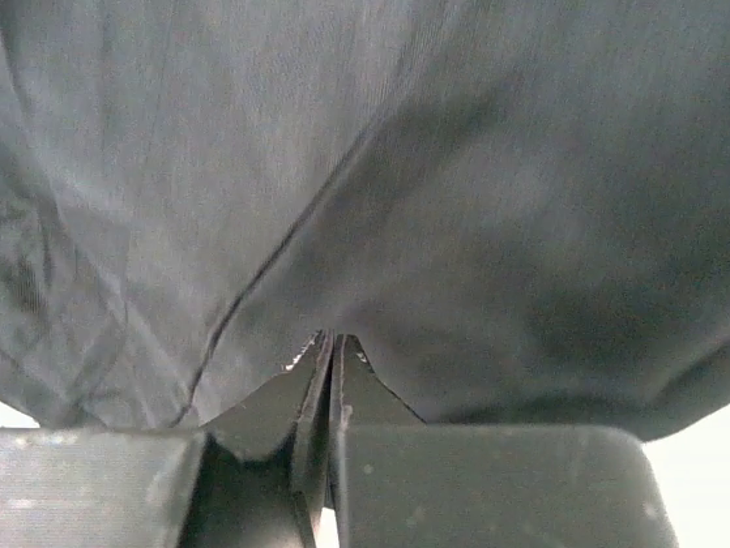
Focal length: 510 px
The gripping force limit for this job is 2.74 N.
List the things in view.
A dark grey piece of fabric, a white surface and the gripper's jaws.
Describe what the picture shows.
A close-up of dark grey, creased fabric on a white surface, with the gripper's dark jaws at the bottom of the view.
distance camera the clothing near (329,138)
14.4 cm
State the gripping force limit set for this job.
2.74 N
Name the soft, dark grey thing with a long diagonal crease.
A piece of fabric, possibly clothing
